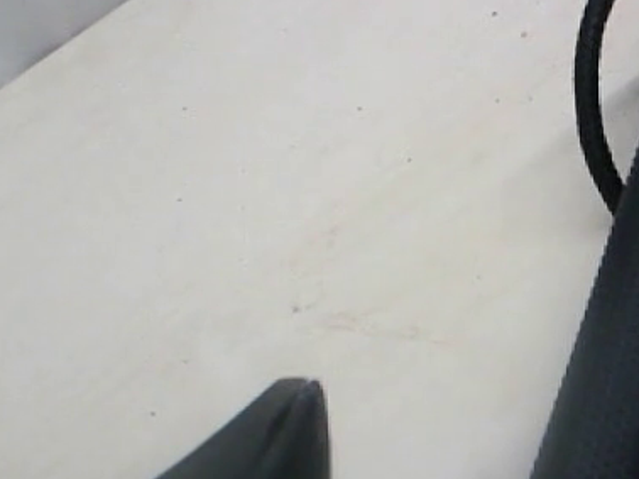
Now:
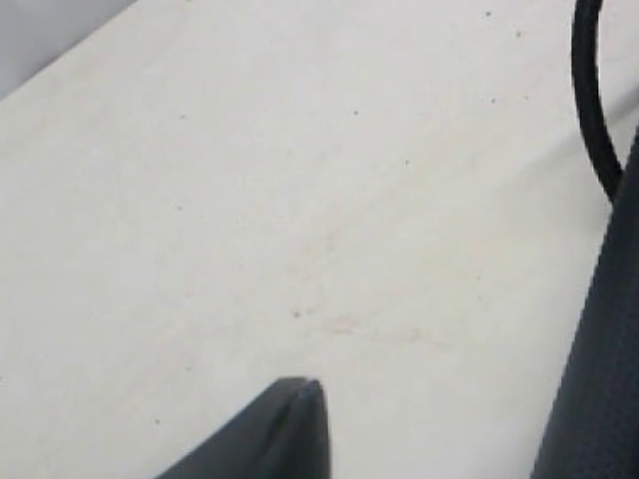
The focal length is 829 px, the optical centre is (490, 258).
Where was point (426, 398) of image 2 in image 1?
[425, 396]
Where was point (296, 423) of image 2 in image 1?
on the gripper
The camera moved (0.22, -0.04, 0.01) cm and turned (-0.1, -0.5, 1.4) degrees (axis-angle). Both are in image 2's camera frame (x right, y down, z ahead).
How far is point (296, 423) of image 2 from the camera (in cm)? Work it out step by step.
In image 1: it moves with the camera, so can't triangulate
Estimated depth ~ 10.1 cm
